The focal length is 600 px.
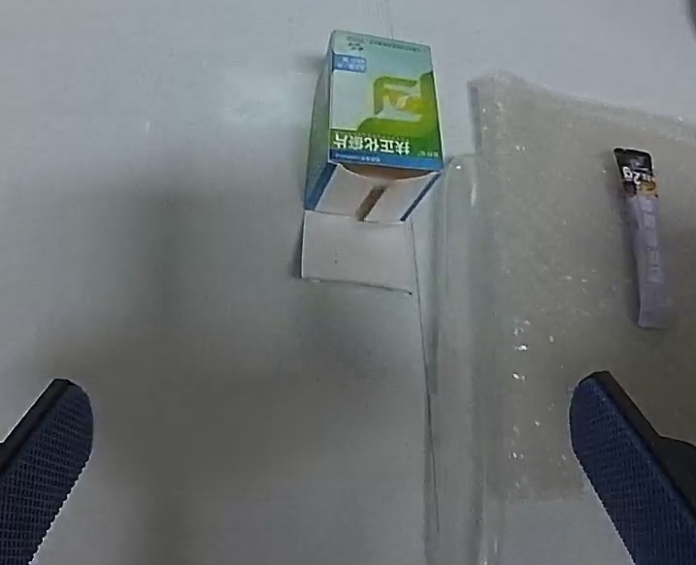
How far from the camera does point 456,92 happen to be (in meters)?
0.32

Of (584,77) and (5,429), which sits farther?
(584,77)

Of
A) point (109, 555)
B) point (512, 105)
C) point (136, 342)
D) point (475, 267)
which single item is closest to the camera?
point (109, 555)

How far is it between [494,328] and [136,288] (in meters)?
0.16

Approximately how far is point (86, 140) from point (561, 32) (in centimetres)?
30.0

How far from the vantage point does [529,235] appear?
0.28 m

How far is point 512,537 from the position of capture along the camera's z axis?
9.10 inches

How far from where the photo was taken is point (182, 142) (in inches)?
10.88

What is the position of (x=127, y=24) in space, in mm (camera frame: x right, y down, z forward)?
(-125, -144, 300)

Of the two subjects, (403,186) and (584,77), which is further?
(584,77)

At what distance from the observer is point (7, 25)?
0.29 metres

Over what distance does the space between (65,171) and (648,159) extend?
0.31 metres

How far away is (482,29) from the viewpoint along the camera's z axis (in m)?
0.34

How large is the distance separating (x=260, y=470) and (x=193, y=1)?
0.26 metres

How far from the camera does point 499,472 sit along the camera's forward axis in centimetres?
24.0

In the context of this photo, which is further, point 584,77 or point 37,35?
point 584,77

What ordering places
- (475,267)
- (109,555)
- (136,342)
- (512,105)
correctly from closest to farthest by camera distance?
(109,555)
(136,342)
(475,267)
(512,105)

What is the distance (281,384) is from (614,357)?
157 mm

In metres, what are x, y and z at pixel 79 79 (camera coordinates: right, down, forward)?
(-0.142, -0.105, 0.281)

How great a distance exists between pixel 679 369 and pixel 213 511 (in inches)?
9.10

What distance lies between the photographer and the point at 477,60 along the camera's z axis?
0.33 meters

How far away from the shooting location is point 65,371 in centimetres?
22.7

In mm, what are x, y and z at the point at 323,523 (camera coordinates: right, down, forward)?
(-9, 95, 223)
